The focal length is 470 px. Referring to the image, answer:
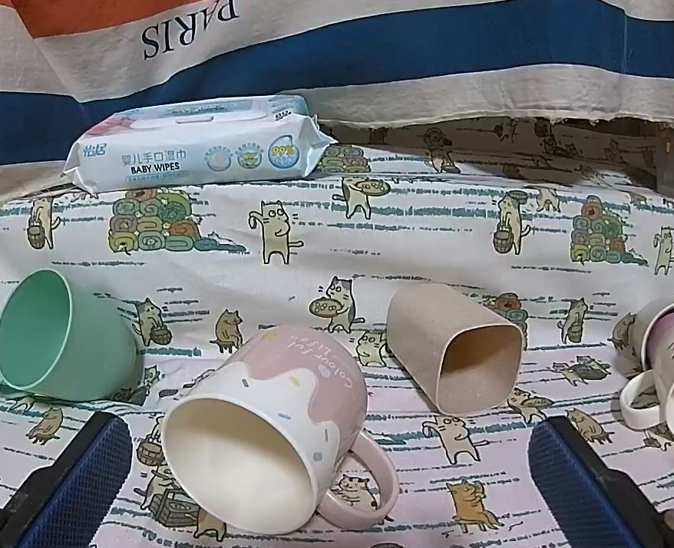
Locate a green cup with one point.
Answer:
[57, 340]

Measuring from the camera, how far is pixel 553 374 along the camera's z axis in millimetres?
372

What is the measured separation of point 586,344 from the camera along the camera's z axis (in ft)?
1.419

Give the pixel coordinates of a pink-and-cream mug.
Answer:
[272, 428]

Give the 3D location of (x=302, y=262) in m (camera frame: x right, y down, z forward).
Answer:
(-0.028, -0.009, 0.382)

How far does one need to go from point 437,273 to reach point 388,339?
70 millimetres

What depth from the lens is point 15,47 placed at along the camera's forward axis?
0.306 meters

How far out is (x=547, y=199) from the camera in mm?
389

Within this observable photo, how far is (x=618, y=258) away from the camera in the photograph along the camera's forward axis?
40.7cm

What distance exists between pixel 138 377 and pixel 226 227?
14.6 centimetres

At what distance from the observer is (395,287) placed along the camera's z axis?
0.397 m

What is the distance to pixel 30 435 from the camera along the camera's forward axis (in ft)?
0.886

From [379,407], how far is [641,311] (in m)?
0.306

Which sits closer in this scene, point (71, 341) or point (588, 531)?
point (588, 531)

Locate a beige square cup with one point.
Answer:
[457, 355]

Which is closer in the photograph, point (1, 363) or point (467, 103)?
point (1, 363)

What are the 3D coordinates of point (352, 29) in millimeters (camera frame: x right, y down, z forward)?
(15, -220, 386)

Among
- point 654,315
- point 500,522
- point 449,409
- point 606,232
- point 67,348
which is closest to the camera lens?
point 500,522

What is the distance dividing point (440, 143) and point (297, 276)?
0.256m

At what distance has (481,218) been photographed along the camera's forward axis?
1.254 feet
